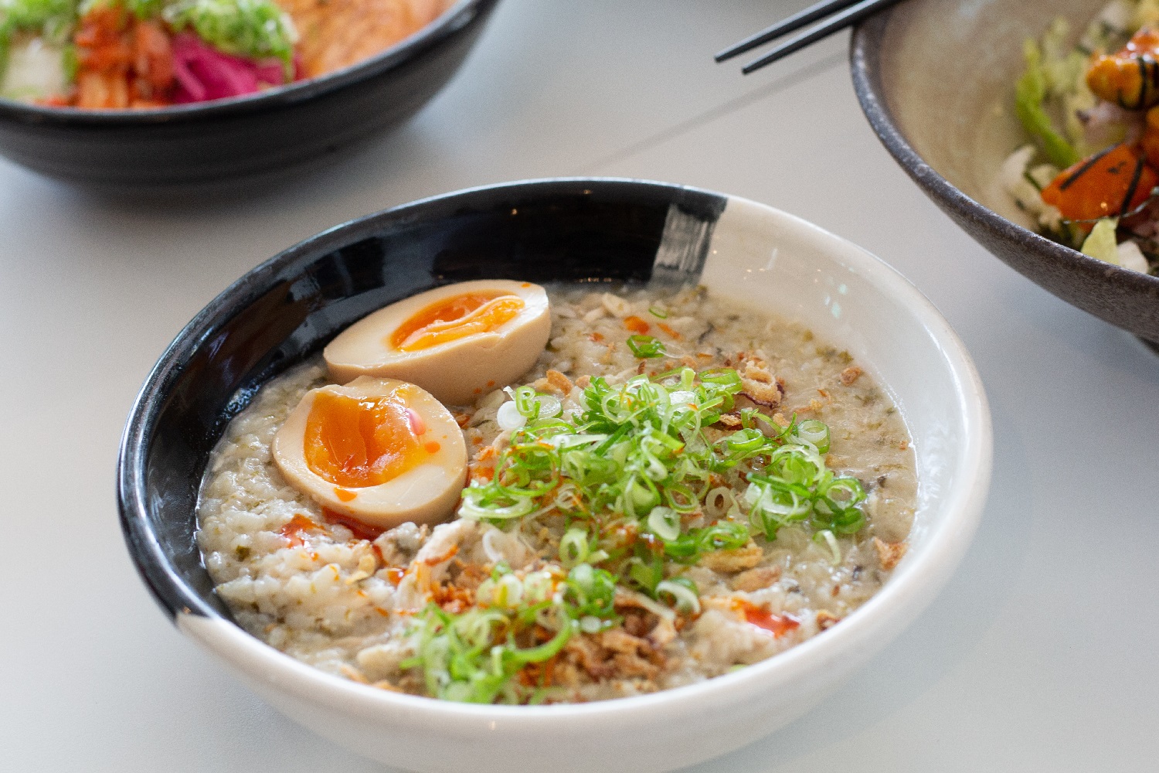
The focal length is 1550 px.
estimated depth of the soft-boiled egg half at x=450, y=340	38 cm
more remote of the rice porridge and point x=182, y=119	Point x=182, y=119
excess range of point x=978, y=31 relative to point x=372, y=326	8 cm
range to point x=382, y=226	40 cm
